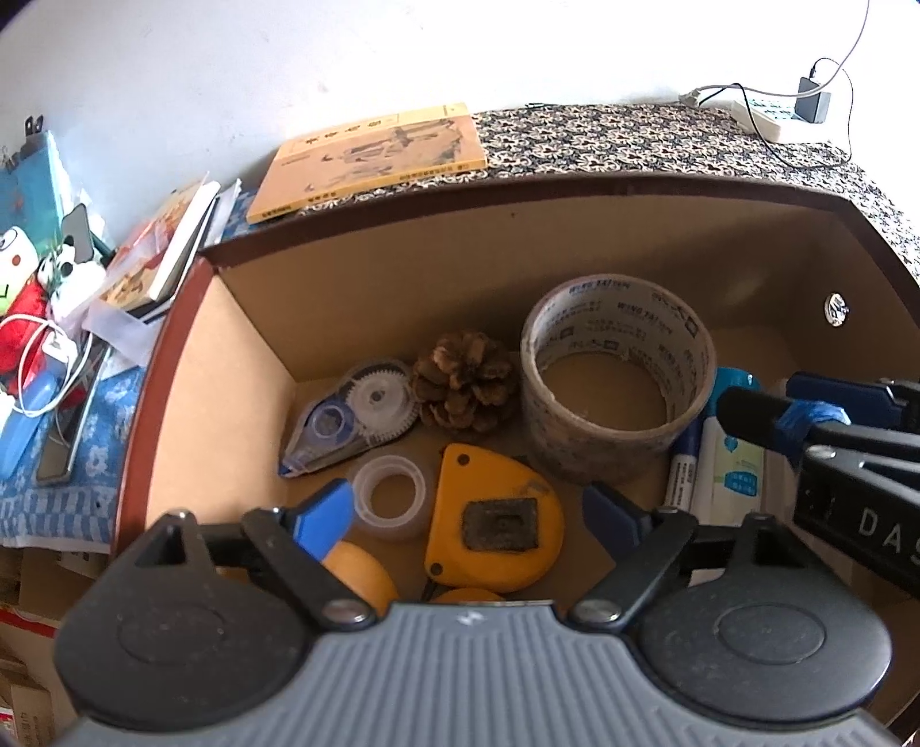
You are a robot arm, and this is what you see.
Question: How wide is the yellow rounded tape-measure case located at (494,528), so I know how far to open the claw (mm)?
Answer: Approx. 56 millimeters

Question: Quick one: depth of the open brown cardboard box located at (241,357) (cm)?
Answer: Approx. 17.2 centimeters

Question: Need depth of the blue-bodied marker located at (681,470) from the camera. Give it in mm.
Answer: Approx. 181 millimeters

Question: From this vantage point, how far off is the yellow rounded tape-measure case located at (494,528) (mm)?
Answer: Approx. 168 millimeters

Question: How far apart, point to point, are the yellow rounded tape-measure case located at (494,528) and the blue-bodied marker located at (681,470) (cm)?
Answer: Approx. 9.1 centimeters

